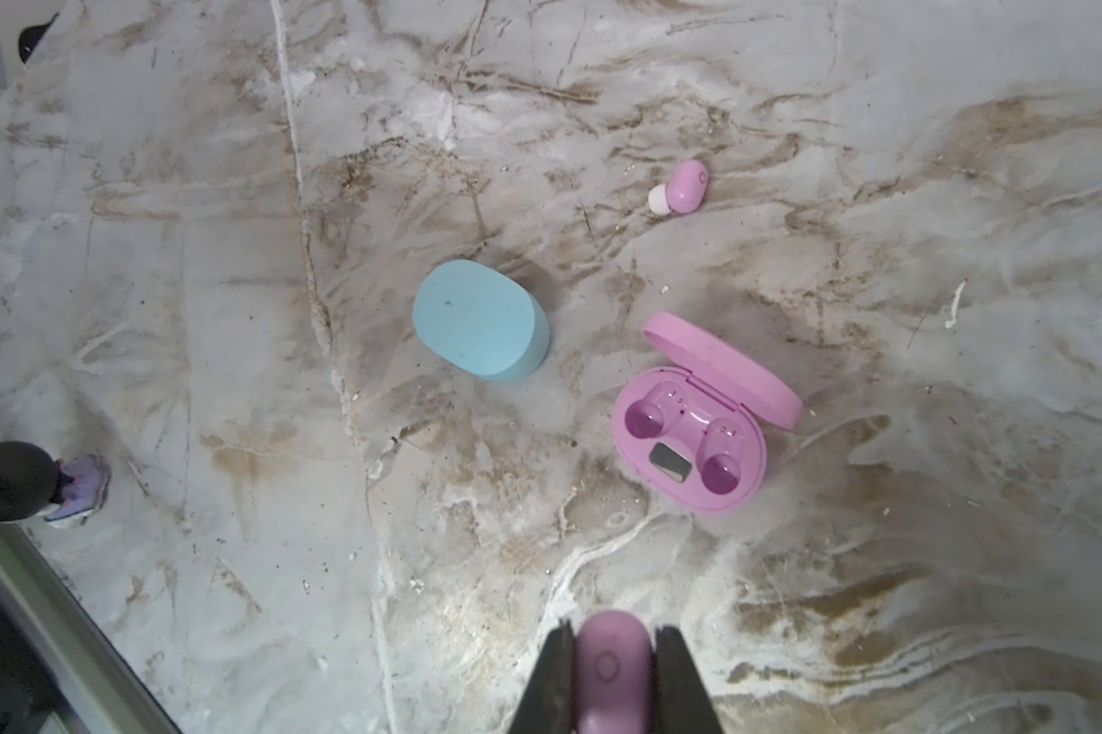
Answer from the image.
I need the pink charging case located at column 686, row 431 at the blue case located at column 478, row 317. Do I move it left or right in the picture? Answer: left
Would a 10 cm gap between the fingers be too small for the pink charging case located at column 686, row 431? Return a boolean. Answer: False
To place the pink charging case located at column 686, row 431 at the blue case located at column 478, row 317, would a person move it down or up in the picture? Answer: up
